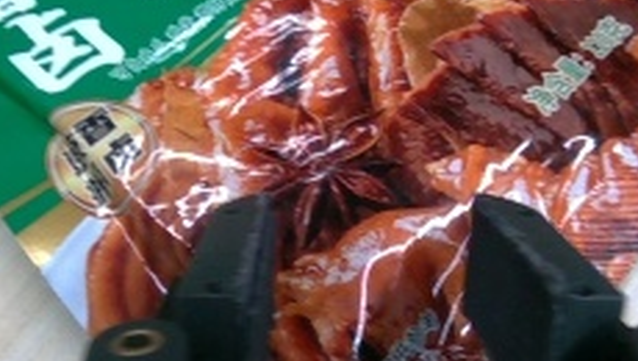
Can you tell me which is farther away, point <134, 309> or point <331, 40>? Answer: Point <331, 40>
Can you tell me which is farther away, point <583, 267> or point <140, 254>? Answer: Point <140, 254>
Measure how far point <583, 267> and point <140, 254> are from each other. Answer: 78 mm
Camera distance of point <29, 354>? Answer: 117 mm
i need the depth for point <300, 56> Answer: 136 mm
